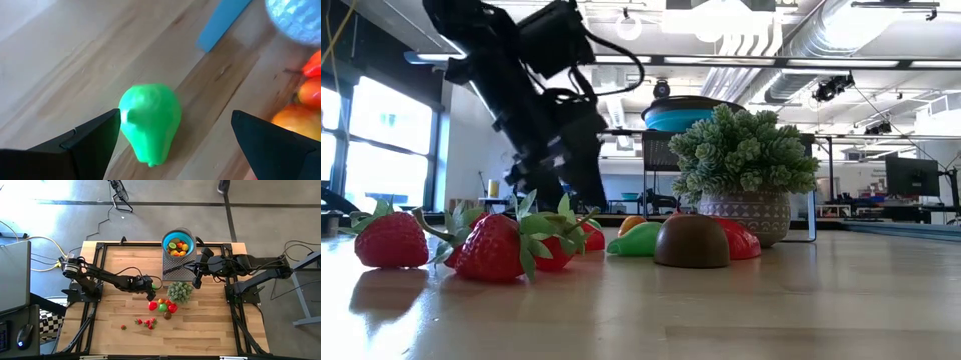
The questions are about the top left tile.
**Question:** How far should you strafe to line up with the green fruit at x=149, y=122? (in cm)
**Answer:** Just about 1.8 cm to the left.

